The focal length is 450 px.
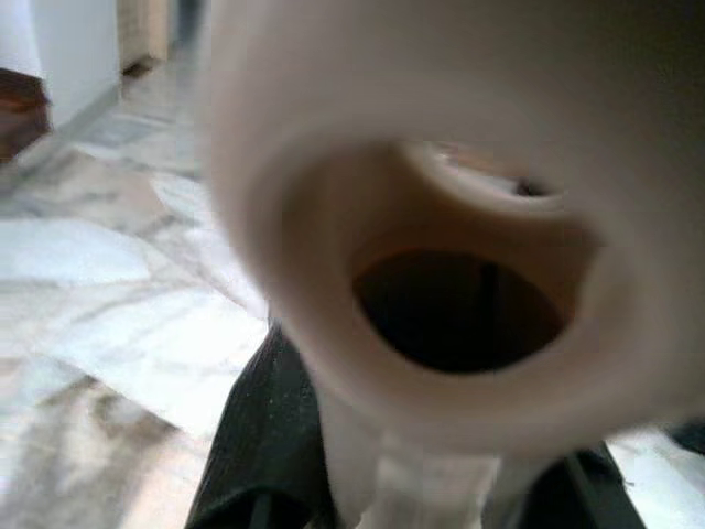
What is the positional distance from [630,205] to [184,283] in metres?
1.162

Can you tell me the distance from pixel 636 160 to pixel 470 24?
4.3 centimetres

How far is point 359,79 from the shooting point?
0.216 feet

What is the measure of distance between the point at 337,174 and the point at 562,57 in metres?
0.063

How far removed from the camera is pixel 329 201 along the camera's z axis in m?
0.060

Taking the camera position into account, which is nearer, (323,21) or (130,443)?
(323,21)

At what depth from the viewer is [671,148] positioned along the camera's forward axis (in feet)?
0.308

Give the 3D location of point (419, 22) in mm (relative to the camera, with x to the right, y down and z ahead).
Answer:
(13, -48, 89)

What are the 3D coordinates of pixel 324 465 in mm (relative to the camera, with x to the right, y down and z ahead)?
(-4, 26, 58)

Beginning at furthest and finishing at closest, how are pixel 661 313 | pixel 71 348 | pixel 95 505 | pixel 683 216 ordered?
pixel 71 348
pixel 95 505
pixel 683 216
pixel 661 313

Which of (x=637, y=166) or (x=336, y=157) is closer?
(x=336, y=157)

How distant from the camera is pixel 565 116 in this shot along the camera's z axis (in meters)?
0.089

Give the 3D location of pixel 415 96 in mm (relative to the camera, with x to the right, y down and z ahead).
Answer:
(9, -24, 64)

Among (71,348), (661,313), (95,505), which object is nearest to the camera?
(661,313)

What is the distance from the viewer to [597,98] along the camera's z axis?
93 mm

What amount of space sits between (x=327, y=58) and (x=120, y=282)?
1166 mm

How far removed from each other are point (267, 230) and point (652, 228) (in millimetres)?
54

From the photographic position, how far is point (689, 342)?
0.169ft

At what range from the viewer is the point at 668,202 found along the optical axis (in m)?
0.086

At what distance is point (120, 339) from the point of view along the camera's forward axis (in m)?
0.964

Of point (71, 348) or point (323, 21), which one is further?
point (71, 348)

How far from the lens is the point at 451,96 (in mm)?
65

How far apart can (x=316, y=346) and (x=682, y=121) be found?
9.3 centimetres
